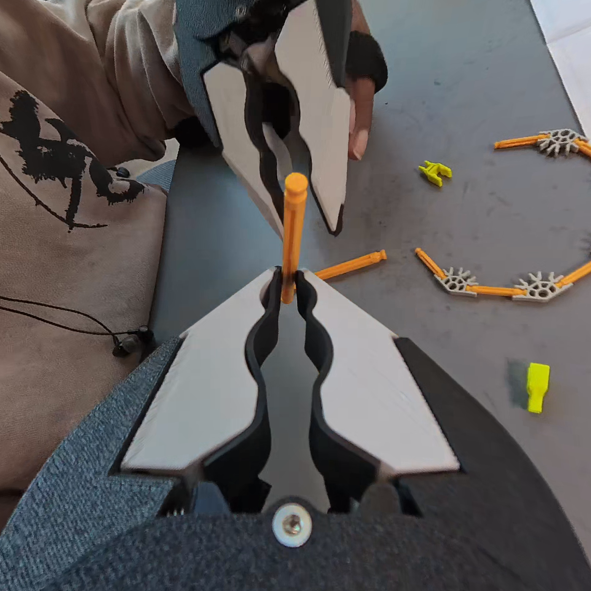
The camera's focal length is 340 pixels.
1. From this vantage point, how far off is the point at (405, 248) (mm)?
203mm
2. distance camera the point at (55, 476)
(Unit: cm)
6.0cm
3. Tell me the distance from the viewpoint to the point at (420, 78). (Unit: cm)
25.4cm
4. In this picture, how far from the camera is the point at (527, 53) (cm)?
21.8cm
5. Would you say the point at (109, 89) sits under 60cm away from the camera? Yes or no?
yes
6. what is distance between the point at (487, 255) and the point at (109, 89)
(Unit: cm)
36.6cm
